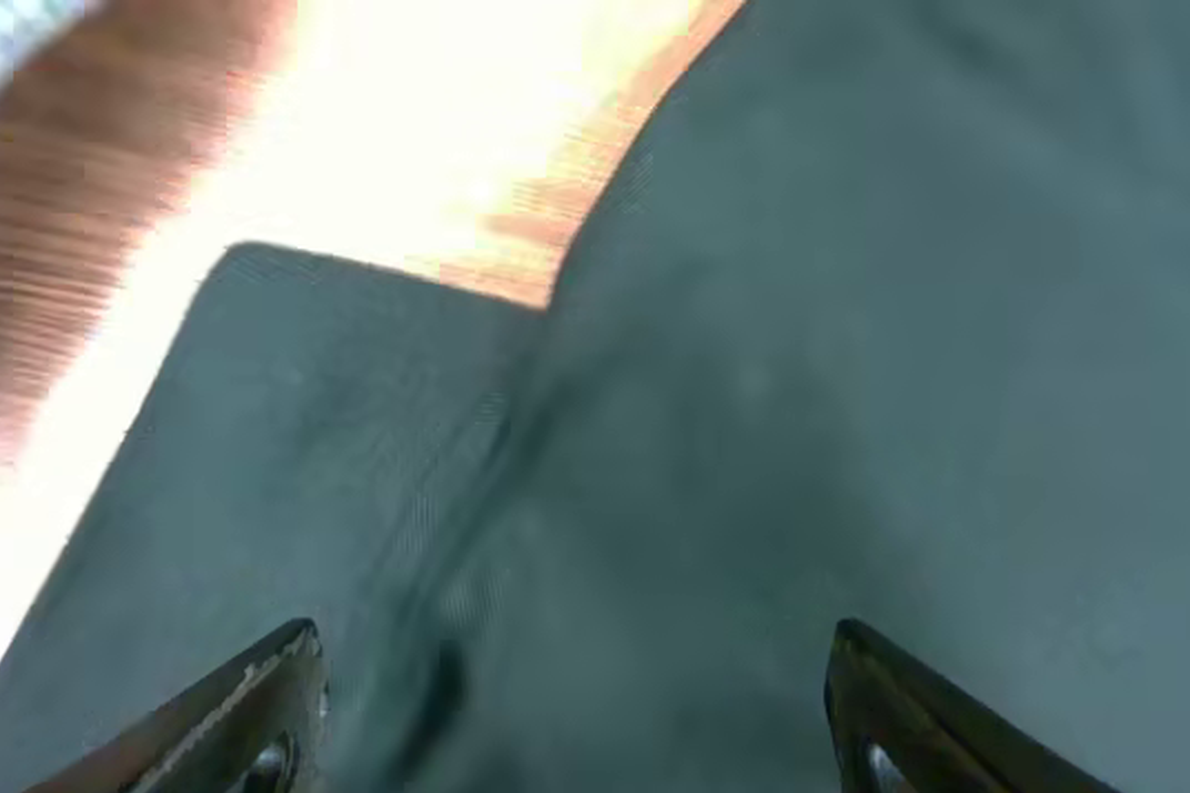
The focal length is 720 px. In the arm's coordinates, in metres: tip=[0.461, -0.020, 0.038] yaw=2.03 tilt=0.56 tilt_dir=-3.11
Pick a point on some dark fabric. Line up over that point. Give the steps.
Dark fabric: pixel (871, 334)
Where the gripper would land: (512, 576)
Offset right in the image ≈ 0.086 m
Offset up in the image ≈ 0.054 m
Image right, in the arm's axes = (cos(yaw), sin(yaw)) = (cos(2.03), sin(2.03)) = (-0.443, 0.896)
Image up, in the arm's axes = (-sin(yaw), cos(yaw)) = (-0.896, -0.443)
Move = offset right · image right + offset up · image up = 0.086 · (-0.443, 0.896) + 0.054 · (-0.896, -0.443) = (-0.086, 0.053) m
New position = tip + move = (0.461, -0.020) + (-0.086, 0.053) = (0.375, 0.033) m
Distance to move = √((-0.086)² + 0.053²) = 0.101 m
Lined up before moving (within 0.02 m)? 0.101 ≥ 0.02, so no
